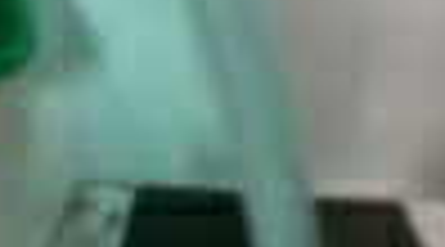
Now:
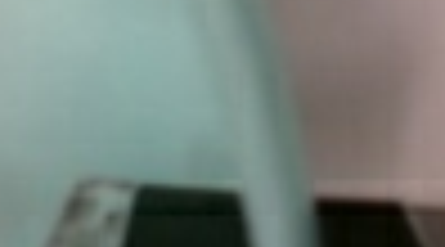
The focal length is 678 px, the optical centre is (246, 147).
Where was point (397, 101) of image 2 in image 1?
out of view
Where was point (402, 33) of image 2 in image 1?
out of view
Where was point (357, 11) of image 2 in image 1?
out of view
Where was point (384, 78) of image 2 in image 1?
out of view
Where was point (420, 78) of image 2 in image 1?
out of view
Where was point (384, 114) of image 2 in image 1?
out of view
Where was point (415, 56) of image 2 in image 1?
out of view
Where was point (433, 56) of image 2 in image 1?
out of view
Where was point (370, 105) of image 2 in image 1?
out of view
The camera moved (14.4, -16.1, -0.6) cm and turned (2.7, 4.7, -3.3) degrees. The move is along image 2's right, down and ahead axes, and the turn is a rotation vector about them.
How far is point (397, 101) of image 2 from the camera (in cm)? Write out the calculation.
Same point in image 1: out of view, so can't triangulate
Depth ≈ 18.6 cm
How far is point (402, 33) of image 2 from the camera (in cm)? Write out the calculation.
Same point in image 1: out of view, so can't triangulate
Depth ≈ 18.2 cm
